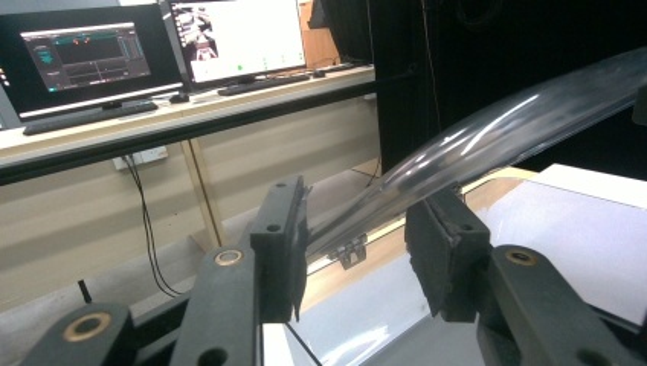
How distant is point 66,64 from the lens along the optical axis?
1255 millimetres

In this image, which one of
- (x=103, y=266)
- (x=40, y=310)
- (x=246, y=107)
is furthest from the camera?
(x=40, y=310)

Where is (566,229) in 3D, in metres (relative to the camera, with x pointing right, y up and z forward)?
(0.265, -0.050, 0.358)

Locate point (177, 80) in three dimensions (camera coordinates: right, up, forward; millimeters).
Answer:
(-650, 460, 1465)

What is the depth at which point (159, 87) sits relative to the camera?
1437 millimetres

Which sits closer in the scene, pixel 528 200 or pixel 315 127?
pixel 528 200

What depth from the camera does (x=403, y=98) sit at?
1.34 metres

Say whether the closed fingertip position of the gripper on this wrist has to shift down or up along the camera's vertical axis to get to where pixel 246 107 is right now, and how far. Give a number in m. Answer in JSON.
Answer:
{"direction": "up", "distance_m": 0.239}

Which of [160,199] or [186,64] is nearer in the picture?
[160,199]

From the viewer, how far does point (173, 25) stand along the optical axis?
4.585ft

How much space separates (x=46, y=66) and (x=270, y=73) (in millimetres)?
893

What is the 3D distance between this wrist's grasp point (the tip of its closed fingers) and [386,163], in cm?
133.5

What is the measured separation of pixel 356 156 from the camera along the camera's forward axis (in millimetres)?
1763

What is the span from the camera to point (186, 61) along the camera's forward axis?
1462mm

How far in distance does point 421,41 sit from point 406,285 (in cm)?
118.7

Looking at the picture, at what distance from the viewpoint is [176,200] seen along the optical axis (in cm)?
127.4

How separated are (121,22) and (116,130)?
0.58m

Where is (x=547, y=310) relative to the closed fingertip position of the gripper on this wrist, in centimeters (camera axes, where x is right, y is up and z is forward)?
(2.7, -1.3, -6.0)

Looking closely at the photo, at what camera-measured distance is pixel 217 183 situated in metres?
1.38

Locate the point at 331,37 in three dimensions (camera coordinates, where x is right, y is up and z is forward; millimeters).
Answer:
(44, 827, 1869)

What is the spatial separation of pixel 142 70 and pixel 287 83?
61.6 cm

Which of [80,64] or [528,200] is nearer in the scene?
[528,200]

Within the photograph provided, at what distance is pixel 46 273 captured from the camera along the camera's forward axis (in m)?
1.09

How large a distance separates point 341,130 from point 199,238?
857mm

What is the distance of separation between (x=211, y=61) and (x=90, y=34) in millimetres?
455

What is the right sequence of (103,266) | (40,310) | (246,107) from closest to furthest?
(246,107)
(103,266)
(40,310)

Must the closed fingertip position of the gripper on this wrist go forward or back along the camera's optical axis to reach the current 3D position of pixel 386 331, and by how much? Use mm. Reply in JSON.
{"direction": "forward", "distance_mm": 154}
